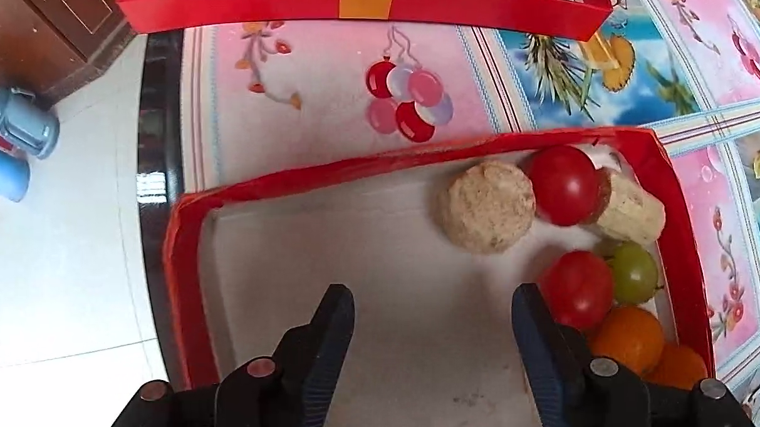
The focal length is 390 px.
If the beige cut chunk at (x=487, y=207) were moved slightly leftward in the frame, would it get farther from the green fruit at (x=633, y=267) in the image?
yes

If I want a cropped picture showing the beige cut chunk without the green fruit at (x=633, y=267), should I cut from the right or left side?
right

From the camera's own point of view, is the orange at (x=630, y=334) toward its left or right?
right

